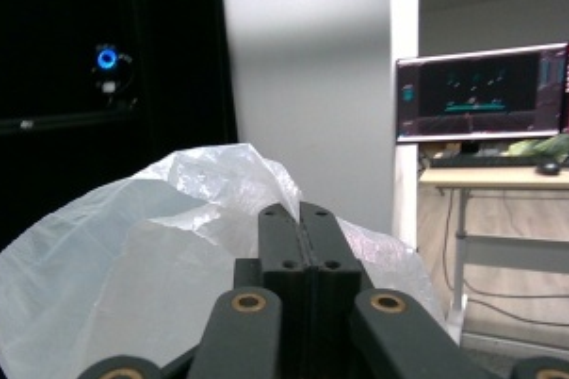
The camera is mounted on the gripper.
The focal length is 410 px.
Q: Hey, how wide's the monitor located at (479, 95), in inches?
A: 13.4 inches.
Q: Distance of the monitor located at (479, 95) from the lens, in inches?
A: 64.4 inches.
